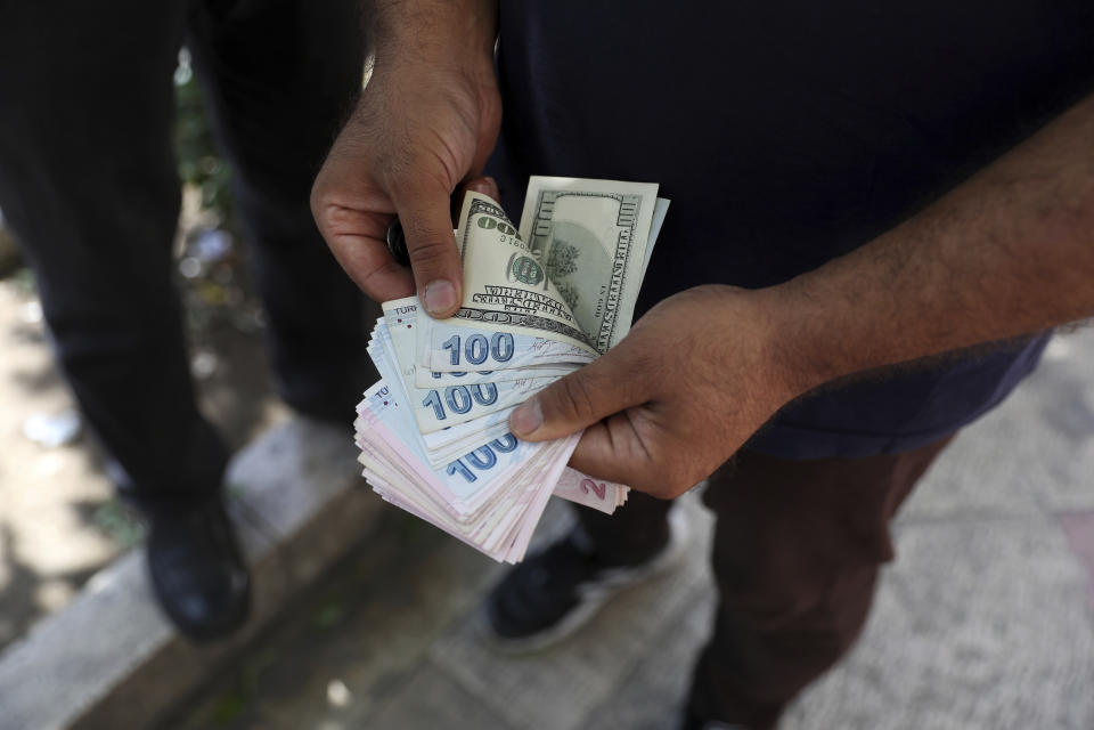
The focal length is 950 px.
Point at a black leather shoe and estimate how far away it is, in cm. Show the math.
Pixel: (198, 568)
Endpoints: (179, 503), (219, 638)
Apparent size = sqrt((219 - 179)^2 + (638 - 503)^2) = 141 px
True size ≈ 14.0 cm
Depth = focal length * true size / apparent size = 950 * 14.0 / 141 = 94.3 cm
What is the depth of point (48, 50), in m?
0.704
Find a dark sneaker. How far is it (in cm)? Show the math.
Pixel: (564, 589)
Endpoints: (482, 630), (685, 529)
Apparent size = sqrt((685 - 482)^2 + (630 - 529)^2) = 227 px
True size ≈ 24.7 cm
Depth = focal length * true size / apparent size = 950 * 24.7 / 227 = 103.4 cm
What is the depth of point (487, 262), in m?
0.633
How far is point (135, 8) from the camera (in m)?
0.732
